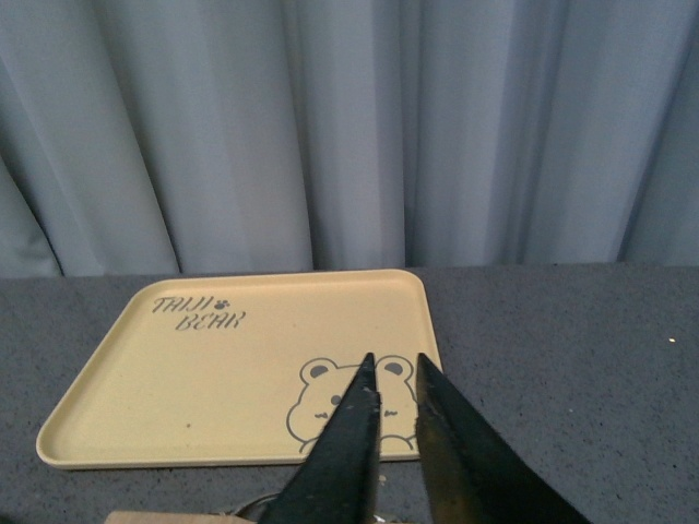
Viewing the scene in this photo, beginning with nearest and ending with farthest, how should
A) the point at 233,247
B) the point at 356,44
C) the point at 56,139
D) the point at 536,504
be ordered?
the point at 536,504 → the point at 356,44 → the point at 56,139 → the point at 233,247

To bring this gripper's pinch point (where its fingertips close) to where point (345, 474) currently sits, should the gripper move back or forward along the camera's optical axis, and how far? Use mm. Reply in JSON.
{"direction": "back", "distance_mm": 35}

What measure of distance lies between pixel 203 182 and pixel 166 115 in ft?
0.243

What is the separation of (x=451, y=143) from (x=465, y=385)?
253 mm

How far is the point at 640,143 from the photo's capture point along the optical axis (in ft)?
1.397

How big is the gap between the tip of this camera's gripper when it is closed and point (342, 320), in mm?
338

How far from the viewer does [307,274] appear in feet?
1.624

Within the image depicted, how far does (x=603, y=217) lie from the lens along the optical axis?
47.7 centimetres

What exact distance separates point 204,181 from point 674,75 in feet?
1.513

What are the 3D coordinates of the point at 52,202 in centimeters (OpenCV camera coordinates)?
(-33.1, -7.3, 48.0)

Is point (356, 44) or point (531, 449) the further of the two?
point (356, 44)

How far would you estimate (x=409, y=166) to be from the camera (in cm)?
47.7

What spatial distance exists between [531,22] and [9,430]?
56.3 centimetres

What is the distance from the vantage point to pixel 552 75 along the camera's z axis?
427 millimetres

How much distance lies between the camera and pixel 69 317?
477 mm

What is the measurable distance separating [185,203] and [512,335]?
371mm

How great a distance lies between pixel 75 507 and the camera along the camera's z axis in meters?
0.288

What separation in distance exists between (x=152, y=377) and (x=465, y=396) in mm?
272

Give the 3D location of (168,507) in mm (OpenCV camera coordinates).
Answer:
(-119, 158, 284)

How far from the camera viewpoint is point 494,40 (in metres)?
0.390

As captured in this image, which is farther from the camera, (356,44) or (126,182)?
(126,182)

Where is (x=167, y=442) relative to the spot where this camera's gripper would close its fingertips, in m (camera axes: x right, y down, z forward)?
(-0.145, 0.109, 0.224)

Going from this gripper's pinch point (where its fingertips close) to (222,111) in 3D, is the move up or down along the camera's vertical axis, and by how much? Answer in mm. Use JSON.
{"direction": "up", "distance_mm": 168}

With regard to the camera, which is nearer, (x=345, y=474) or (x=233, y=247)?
(x=345, y=474)

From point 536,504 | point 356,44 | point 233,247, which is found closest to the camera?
point 536,504

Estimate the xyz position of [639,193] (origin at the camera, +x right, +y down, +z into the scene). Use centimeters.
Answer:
(31.2, -8.0, 46.4)

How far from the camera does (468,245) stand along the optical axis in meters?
0.511
